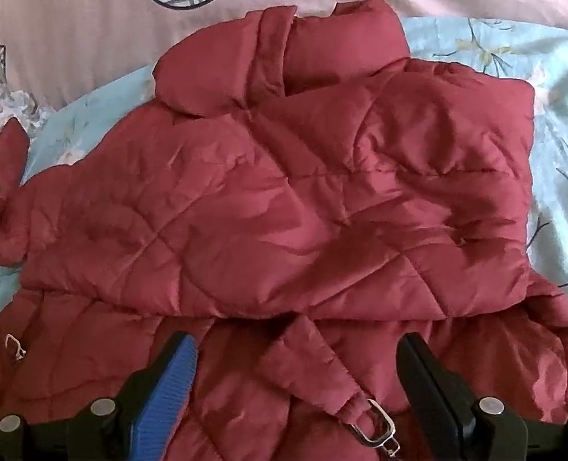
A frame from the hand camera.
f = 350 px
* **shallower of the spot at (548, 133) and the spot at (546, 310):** the spot at (546, 310)
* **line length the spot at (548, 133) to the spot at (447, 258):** 18.0 cm
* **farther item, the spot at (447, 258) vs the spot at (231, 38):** the spot at (231, 38)
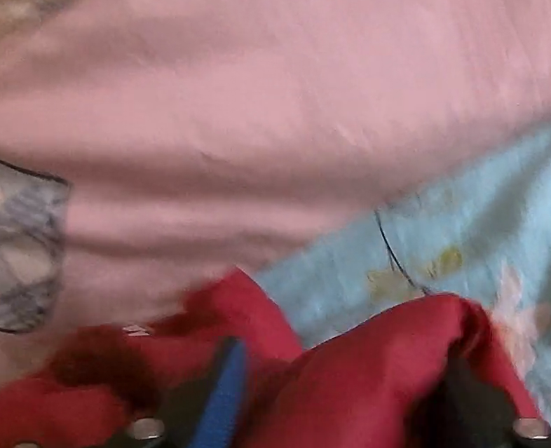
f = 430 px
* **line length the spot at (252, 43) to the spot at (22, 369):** 41.1 cm
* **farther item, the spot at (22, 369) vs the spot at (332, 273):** the spot at (22, 369)
